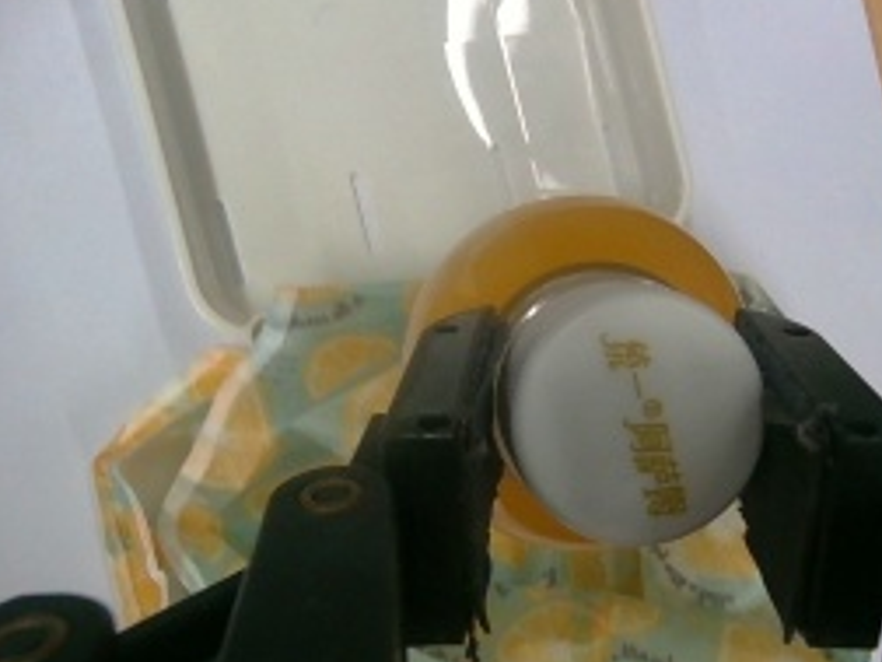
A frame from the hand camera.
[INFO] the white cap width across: 3.0 cm.
